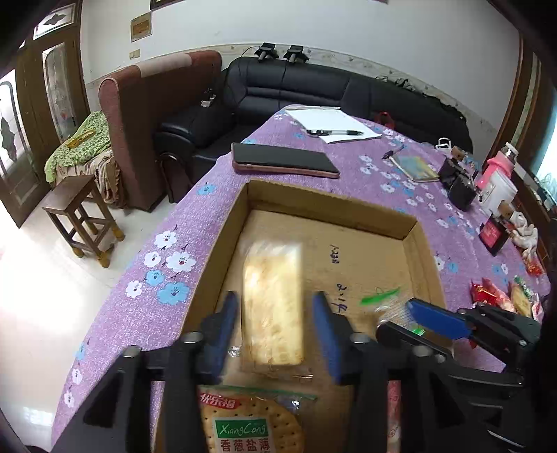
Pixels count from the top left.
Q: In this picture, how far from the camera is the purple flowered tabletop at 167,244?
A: 0.194m
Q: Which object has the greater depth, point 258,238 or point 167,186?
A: Point 167,186
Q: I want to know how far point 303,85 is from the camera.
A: 1.068m
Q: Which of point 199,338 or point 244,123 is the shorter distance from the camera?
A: Point 199,338
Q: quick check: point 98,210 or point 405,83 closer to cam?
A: Point 405,83
